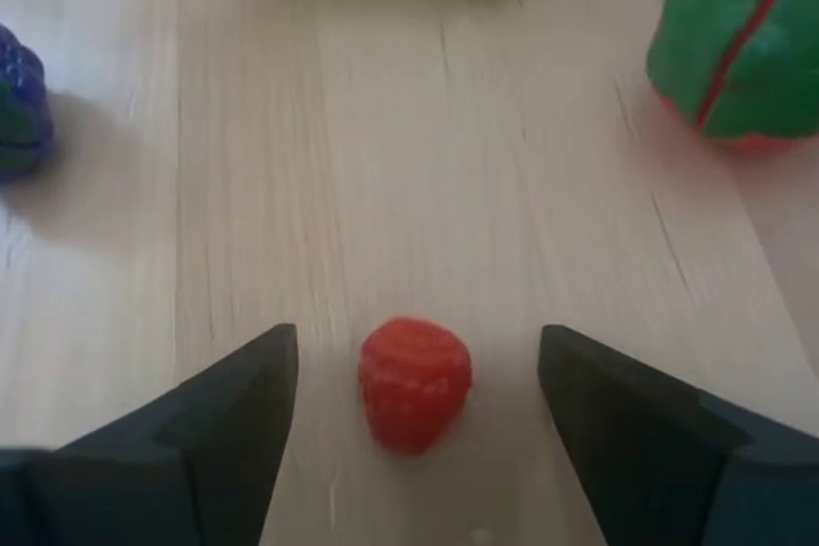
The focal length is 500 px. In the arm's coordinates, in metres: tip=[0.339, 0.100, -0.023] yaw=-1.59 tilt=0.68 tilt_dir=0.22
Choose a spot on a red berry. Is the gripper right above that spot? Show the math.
Red berry: pixel (414, 364)
Where the gripper would land: (427, 354)
Gap right in the picture ≈ -0.001 m
Gap up in the picture ≈ -0.003 m
Picture right, in the arm's axes = (cos(yaw), sin(yaw)) = (cos(-1.59), sin(-1.59)) = (-0.019, -1.000)
Picture up, in the arm's axes = (-sin(yaw), cos(yaw)) = (1.000, -0.019)
Move = gap right * picture right + gap up * picture up = -0.001 * (-0.019, -1.000) + (-0.003) * (1.000, -0.019) = (-0.003, 0.001) m
New position = tip + move = (0.339, 0.100) + (-0.003, 0.001) = (0.336, 0.101) m
Distance to move = sqrt((-0.003)^2 + 0.001^2) = 0.003 m
Lined up (within 0.02 m)? 0.003 < 0.02, so yes
